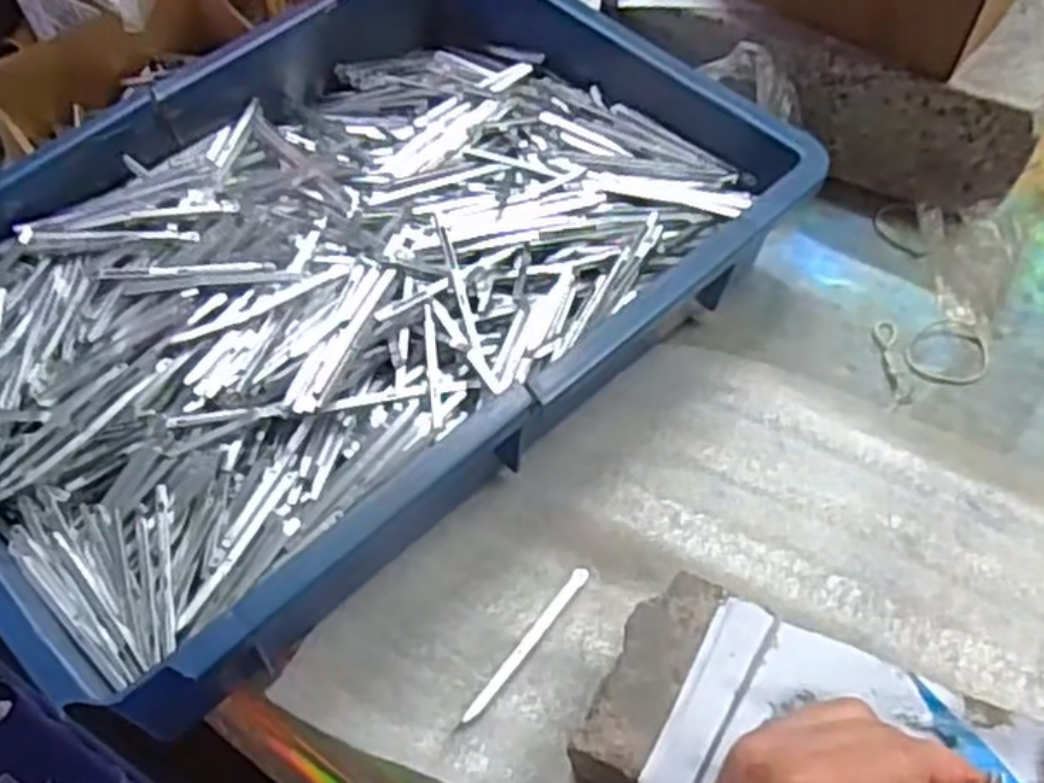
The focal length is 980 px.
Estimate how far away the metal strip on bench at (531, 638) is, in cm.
43.8
